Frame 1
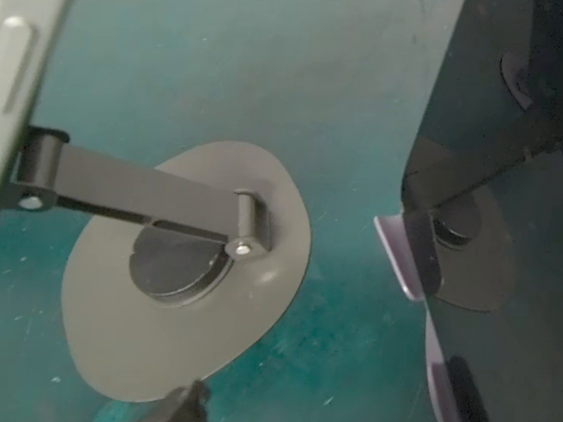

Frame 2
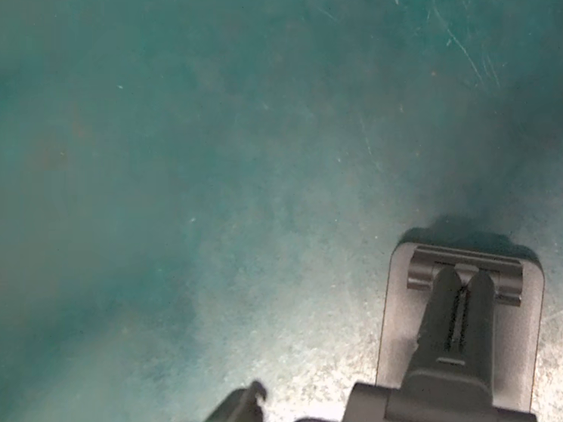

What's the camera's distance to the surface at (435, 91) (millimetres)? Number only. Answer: 228
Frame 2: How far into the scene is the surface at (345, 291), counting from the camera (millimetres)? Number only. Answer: 254
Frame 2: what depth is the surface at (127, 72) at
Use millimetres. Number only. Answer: 287
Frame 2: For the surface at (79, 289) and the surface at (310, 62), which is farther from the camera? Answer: surface at (79, 289)
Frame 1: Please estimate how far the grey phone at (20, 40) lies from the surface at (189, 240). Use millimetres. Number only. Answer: 123
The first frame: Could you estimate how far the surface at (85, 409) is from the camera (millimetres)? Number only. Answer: 193
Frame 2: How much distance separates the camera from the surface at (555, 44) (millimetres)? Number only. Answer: 204
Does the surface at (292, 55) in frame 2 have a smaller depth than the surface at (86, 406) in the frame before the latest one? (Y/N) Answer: N
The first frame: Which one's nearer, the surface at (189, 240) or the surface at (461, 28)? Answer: surface at (461, 28)
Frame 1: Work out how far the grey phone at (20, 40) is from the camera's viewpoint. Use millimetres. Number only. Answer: 81
